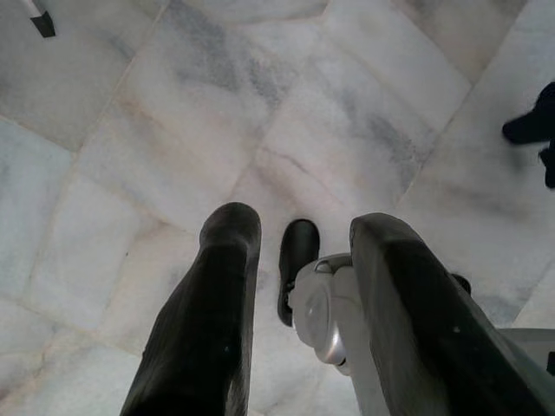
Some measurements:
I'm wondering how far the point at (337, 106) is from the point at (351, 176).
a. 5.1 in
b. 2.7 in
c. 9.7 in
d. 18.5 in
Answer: a.
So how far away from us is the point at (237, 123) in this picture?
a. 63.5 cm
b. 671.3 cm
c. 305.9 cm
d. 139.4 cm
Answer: a.
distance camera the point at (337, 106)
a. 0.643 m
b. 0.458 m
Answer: a.
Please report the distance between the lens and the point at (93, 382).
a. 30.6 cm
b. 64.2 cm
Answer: b.
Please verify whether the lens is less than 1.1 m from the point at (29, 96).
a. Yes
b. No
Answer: a.
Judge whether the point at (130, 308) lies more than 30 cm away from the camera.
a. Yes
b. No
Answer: a.
